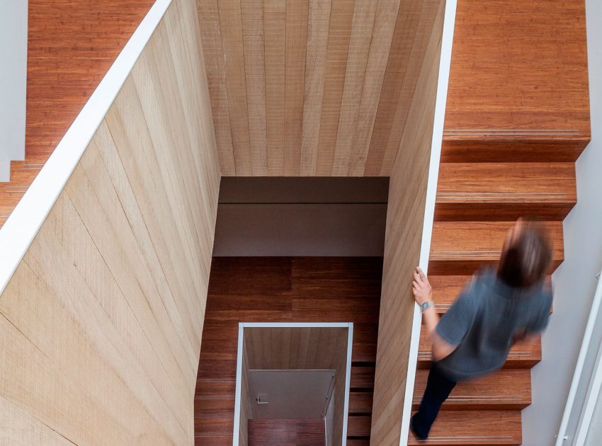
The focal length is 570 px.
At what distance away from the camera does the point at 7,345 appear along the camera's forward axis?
3.37ft

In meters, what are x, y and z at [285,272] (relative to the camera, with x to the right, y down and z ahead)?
(-0.16, 0.50, 5.69)

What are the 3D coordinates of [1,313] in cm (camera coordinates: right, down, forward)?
(-53, 16, 100)

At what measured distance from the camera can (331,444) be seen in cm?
630

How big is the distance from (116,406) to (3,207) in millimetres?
1333

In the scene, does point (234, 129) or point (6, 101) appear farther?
point (234, 129)

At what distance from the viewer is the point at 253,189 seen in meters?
5.44

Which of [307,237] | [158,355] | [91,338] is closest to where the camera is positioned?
[91,338]

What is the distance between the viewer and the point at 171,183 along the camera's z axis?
2.39 m

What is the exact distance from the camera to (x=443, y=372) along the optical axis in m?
2.65

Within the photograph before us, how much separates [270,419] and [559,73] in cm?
601

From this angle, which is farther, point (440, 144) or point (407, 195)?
point (407, 195)

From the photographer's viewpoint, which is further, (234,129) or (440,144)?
(234,129)

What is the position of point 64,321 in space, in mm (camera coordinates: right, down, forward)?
(-532, 220, 1275)

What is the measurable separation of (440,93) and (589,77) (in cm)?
108

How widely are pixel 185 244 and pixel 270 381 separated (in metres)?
4.43

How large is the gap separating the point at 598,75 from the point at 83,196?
2678mm

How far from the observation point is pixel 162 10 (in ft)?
6.91

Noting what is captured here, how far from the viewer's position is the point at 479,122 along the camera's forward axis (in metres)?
3.03

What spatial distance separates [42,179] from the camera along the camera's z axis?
3.98ft

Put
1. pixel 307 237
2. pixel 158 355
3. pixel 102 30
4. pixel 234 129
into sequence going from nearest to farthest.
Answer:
pixel 158 355
pixel 102 30
pixel 234 129
pixel 307 237

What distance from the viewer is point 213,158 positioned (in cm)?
366

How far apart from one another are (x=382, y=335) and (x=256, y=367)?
2.97 metres
